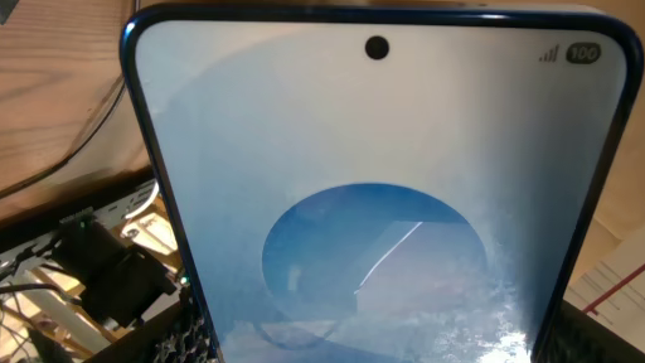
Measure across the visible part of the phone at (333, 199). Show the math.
True size ≈ 8.1 cm
Endpoints: (164, 199), (596, 199)
Apparent size = 596 - 164 = 432 px
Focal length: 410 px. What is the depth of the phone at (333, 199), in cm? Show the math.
Distance from the camera = focal length × true size / apparent size = 410 × 8.1 / 432 = 7.7 cm
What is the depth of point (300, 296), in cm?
8.9
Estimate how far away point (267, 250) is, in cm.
8.3
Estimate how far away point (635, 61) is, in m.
0.062
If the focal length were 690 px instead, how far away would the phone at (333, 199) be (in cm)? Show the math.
Distance from the camera = focal length × true size / apparent size = 690 × 8.1 / 432 = 12.9 cm
